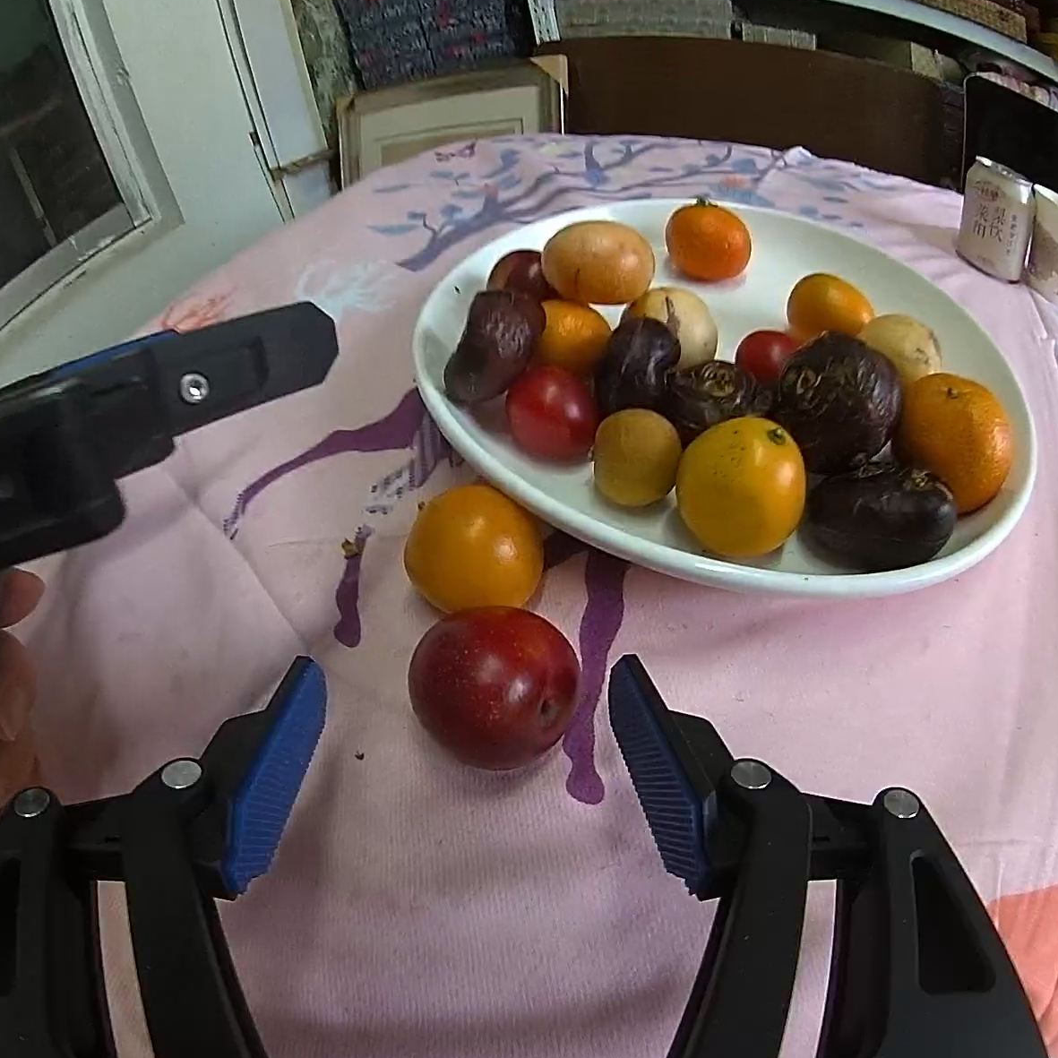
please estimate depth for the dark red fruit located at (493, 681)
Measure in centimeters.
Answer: 11.0
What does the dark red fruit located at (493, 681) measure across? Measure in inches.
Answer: 1.5
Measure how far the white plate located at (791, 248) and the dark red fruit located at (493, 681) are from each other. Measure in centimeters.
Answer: 27.9
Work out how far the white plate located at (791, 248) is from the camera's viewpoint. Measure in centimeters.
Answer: 23.5
